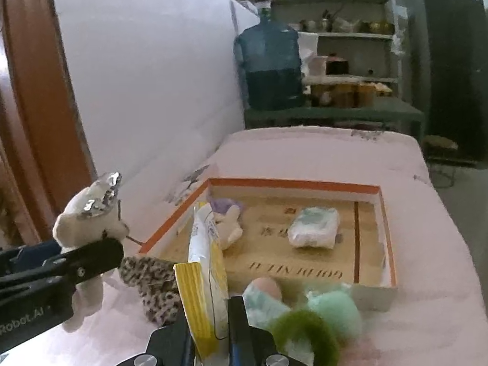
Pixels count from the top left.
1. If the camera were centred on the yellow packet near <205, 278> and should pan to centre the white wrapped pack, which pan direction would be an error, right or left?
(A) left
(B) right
A
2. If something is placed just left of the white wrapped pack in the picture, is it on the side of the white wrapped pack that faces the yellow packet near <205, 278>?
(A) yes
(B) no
A
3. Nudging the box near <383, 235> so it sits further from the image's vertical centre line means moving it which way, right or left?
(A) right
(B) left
A
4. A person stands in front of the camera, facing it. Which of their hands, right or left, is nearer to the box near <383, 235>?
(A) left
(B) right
A
